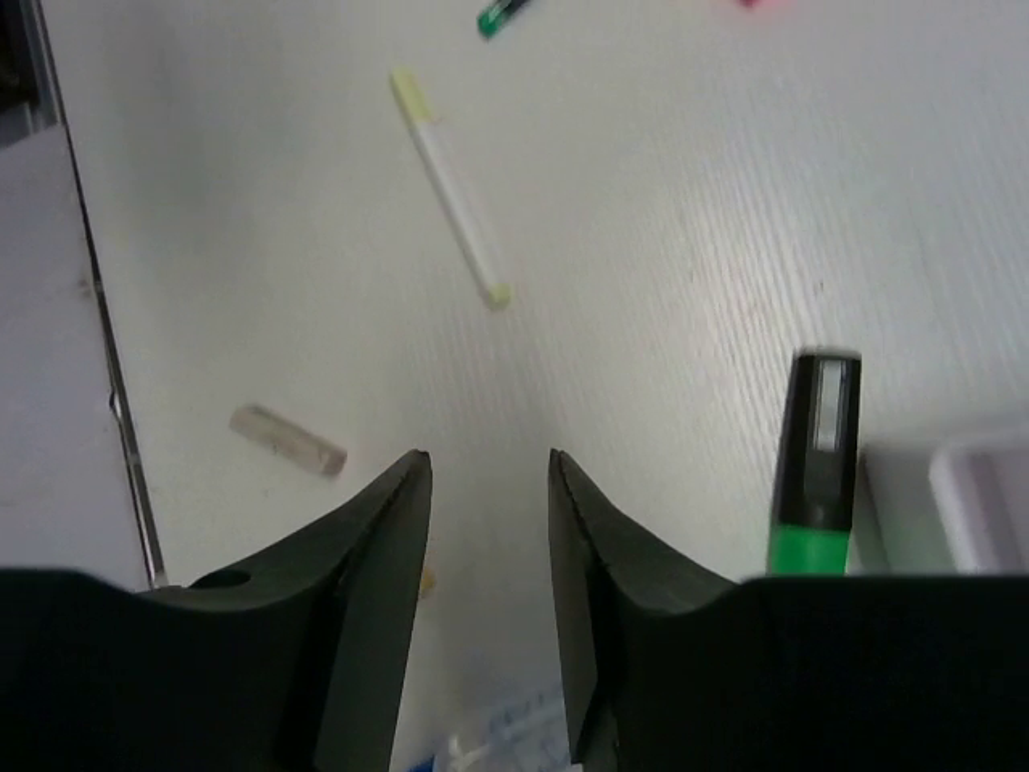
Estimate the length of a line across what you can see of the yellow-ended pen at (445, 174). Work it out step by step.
Actual span ~ 12.7 cm
Edges: (399, 70), (504, 307)
Span in the image = sqrt((504 - 399)**2 + (307 - 70)**2) = 259 px
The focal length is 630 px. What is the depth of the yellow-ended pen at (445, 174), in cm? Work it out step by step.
Depth = focal length * actual span / span in the image = 630 * 12.7 / 259 = 30.9 cm
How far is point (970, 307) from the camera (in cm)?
25.0
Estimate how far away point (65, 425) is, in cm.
33.6
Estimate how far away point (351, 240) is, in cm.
30.7
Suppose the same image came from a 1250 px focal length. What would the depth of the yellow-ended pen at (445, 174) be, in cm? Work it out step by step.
Depth = focal length * actual span / span in the image = 1250 * 12.7 / 259 = 61.3 cm
